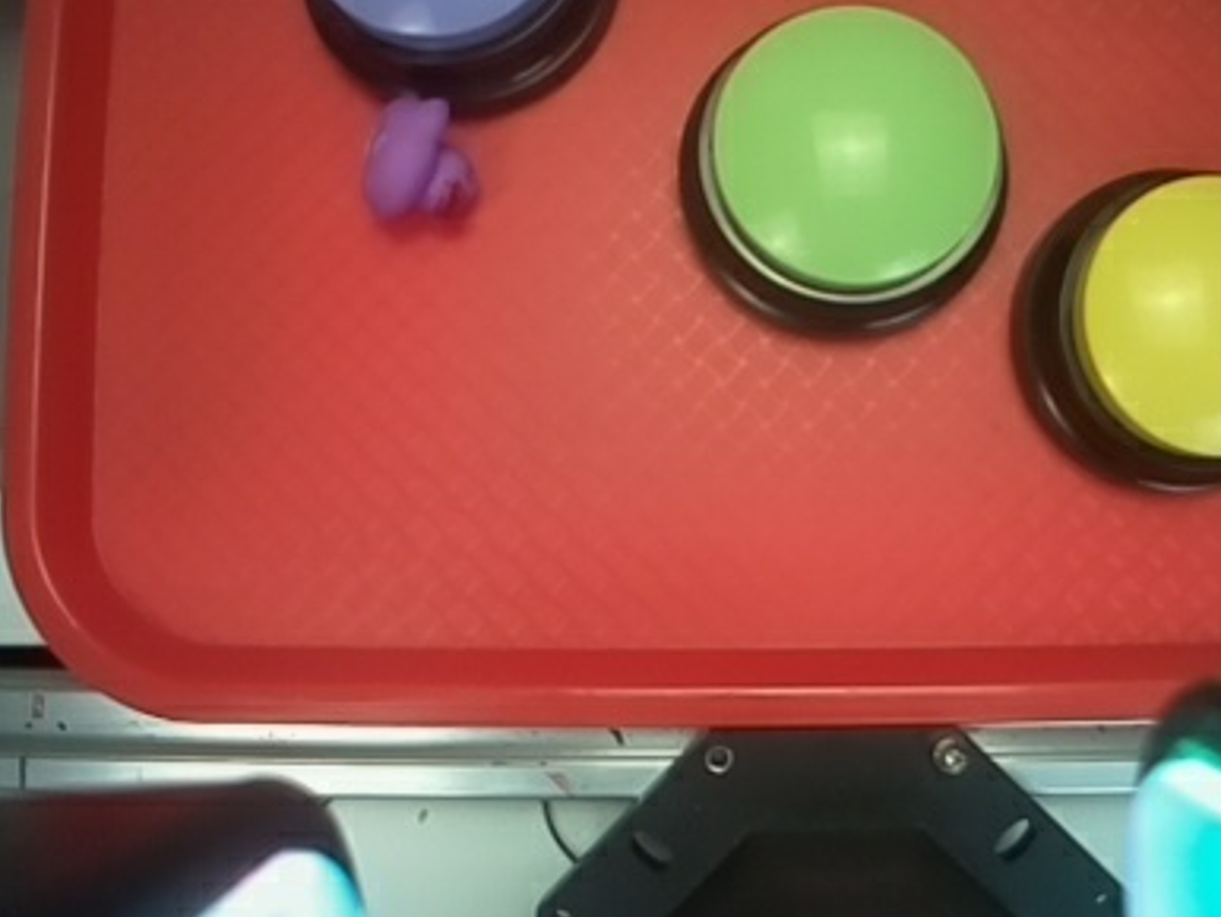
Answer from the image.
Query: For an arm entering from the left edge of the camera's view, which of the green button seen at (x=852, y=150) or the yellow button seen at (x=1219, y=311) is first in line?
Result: The green button
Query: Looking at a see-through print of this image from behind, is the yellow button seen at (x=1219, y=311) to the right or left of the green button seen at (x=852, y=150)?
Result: Left
